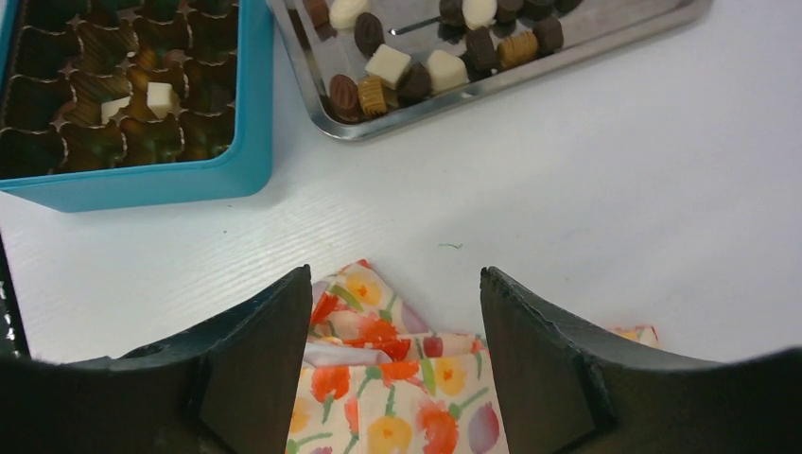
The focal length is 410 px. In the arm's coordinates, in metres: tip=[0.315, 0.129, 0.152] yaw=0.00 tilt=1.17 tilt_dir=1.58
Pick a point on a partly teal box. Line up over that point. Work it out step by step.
Partly teal box: pixel (232, 175)
Where the gripper would land: (402, 306)
Gap right in the picture ≈ -0.117 m
Gap up in the picture ≈ 0.087 m
Picture right, in the arm's axes = (cos(yaw), sin(yaw)) = (cos(0.00), sin(0.00)) = (1.000, 0.000)
Picture up, in the arm's axes = (-sin(yaw), cos(yaw)) = (0.000, 1.000)
Move = gap right × picture right + gap up × picture up = -0.117 × (1.000, 0.000) + 0.087 × (0.000, 1.000) = (-0.117, 0.087) m
New position = tip + move = (0.315, 0.129) + (-0.117, 0.087) = (0.198, 0.216) m
Distance to move = √((-0.117)² + 0.087²) = 0.146 m
Lined up already (within 0.02 m)? 0.146 ≥ 0.02, so no
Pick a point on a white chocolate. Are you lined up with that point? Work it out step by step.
White chocolate: pixel (388, 63)
Where the gripper would land: (402, 306)
Gap right in the picture ≈ -0.011 m
Gap up in the picture ≈ 0.187 m
Picture right, in the arm's axes = (cos(yaw), sin(yaw)) = (cos(0.00), sin(0.00)) = (1.000, 0.000)
Picture up, in the arm's axes = (-sin(yaw), cos(yaw)) = (0.000, 1.000)
Move = gap right × picture right + gap up × picture up = -0.011 × (1.000, 0.000) + 0.187 × (0.000, 1.000) = (-0.011, 0.187) m
New position = tip + move = (0.315, 0.129) + (-0.011, 0.187) = (0.304, 0.316) m
Distance to move = √((-0.011)² + 0.187²) = 0.187 m
Lined up (within 0.02 m)? 0.187 ≥ 0.02, so no
